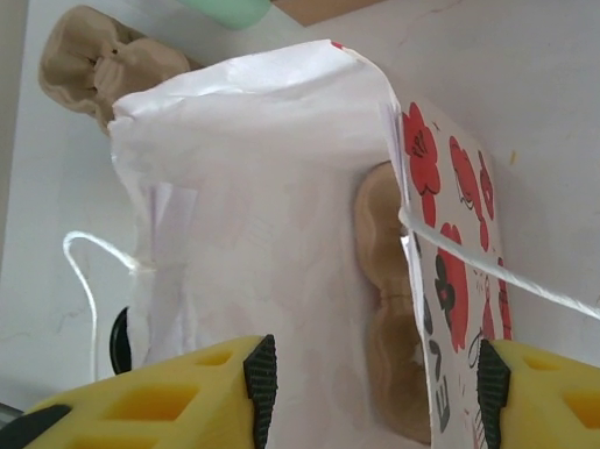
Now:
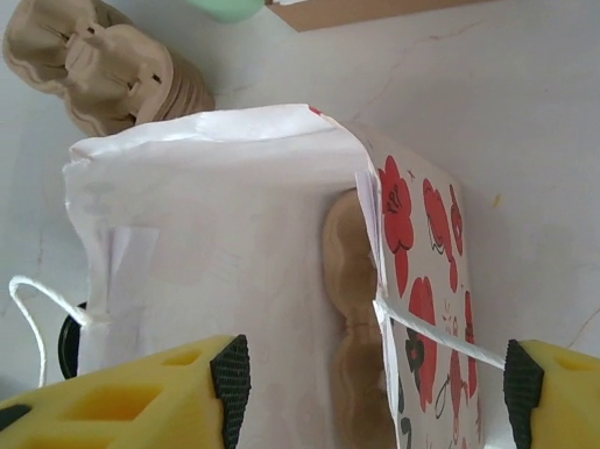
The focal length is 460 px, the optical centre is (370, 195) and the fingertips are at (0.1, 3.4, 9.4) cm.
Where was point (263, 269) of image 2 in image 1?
[295, 239]
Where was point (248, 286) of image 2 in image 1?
[283, 255]
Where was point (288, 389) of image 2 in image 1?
[324, 356]
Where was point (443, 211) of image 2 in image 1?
[471, 171]
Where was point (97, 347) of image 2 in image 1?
[145, 291]
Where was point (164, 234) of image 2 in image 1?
[202, 196]
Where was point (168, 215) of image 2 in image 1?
[205, 179]
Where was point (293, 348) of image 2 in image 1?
[328, 319]
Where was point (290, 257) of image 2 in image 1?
[322, 230]
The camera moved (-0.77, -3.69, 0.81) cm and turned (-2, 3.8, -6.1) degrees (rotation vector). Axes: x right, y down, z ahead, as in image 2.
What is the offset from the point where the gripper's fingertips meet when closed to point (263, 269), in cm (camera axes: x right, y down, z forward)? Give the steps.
Same point in image 1: (295, 239)
Lens distortion: small
Without the rotation = (295, 239) rotated by (2, -3.8, 6.1) degrees = (260, 213)
Shift in y = 213 - 269 = -56 px
Pixels from centre = 213 - 195 = 18 px
Depth = (focal length * move down - pixels from centre * move ahead) / shift = (460 * (-3.69) - 18 * 0.81) / (-56) = (-1697.4 - 14.58) / (-56) = -1711.98 / (-56) = 30.6 cm
Right of the camera = (x - centre x) * depth / focal length = (263 - 370) * 30.6 / 460 = -7.1 cm
Down from the camera = (y - centre y) * depth / focal length = (269 - 195) * 30.6 / 460 = 4.9 cm
From the fingertips = (right, down, depth) - fingertips = (-7.1, 4.9, 30.6) - (0.1, 3.4, 9.4) = (-7.2, 1.5, 21.2) cm
Between the fingers? no
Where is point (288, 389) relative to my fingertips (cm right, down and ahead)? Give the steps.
Same point in image 1: (324, 356)
Lens distortion: small
Without the rotation = (324, 356) rotated by (2, -3.8, 6.1) degrees = (278, 332)
Shift in y = 332 - 389 = -57 px
Pixels from centre = 332 - 195 = 137 px
Depth = (focal length * move down - pixels from centre * move ahead) / shift = (460 * (-3.69) - 137 * 0.81) / (-57) = (-1697.4 - 110.97) / (-57) = -1808.37 / (-57) = 31.7 cm
Right of the camera = (x - centre x) * depth / focal length = (288 - 370) * 31.7 / 460 = -5.7 cm
Down from the camera = (y - centre y) * depth / focal length = (389 - 195) * 31.7 / 460 = 13.4 cm
From the fingertips = (right, down, depth) - fingertips = (-5.7, 13.4, 31.7) - (0.1, 3.4, 9.4) = (-5.8, 10.0, 22.3) cm
Between the fingers? no
